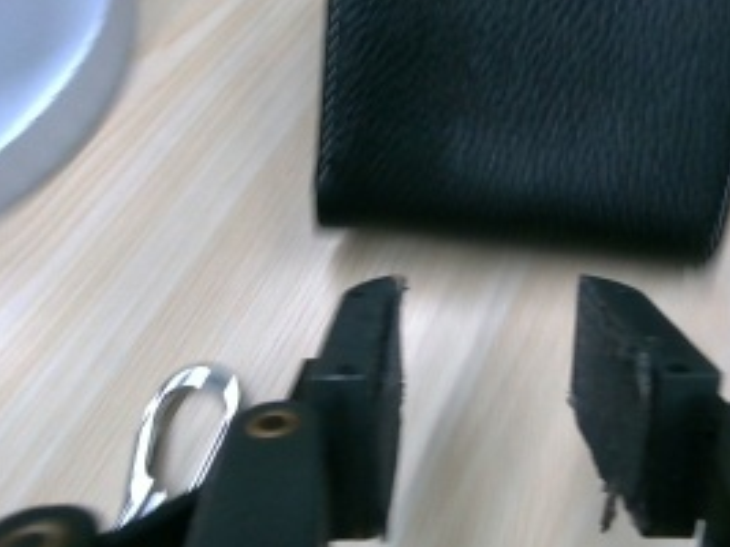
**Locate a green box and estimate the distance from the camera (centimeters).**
Not in view

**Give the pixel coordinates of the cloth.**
No cloth in view

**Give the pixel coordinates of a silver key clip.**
(184, 428)

